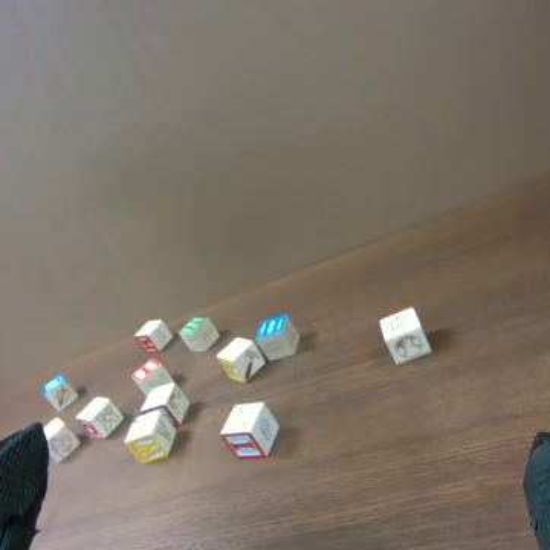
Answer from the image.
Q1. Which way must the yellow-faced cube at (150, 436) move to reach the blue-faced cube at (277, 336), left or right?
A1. right

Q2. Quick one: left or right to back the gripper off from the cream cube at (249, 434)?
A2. right

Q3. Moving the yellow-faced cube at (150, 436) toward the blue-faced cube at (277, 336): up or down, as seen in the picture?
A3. up

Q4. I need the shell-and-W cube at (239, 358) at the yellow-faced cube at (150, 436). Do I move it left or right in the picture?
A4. left

